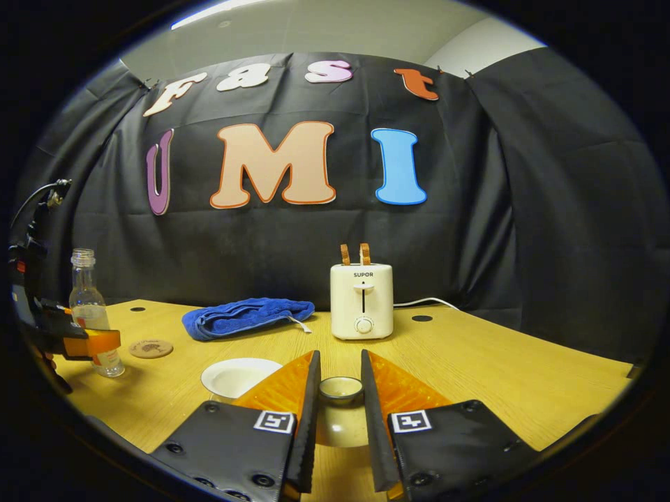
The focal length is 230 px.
Q: The spot at 262,188 — depth?
A: The distance between the camera and the spot at 262,188 comes out to 62.7 cm.
Q: Find the distance between the spot at 460,352 and the camera.
A: Relative to the camera, the spot at 460,352 sits at a depth of 31.5 cm.
Q: Quick one: the spot at 453,385 or the spot at 456,146, which is farther out from the camera?
A: Checking the spot at 456,146 against the spot at 453,385, the farther from the camera turns out to be the spot at 456,146.
Q: Quick one: depth of the spot at 300,155?
A: The spot at 300,155 is at a depth of 63.6 cm.
Q: Judging from the image, how far is the spot at 453,385 from the spot at 262,188?
A: The estimated distance from the spot at 262,188 to the spot at 453,385 is 69.4 cm.
Q: The spot at 468,206 is how far from the camera?
A: The spot at 468,206 appears at a camera distance of 64.4 cm.
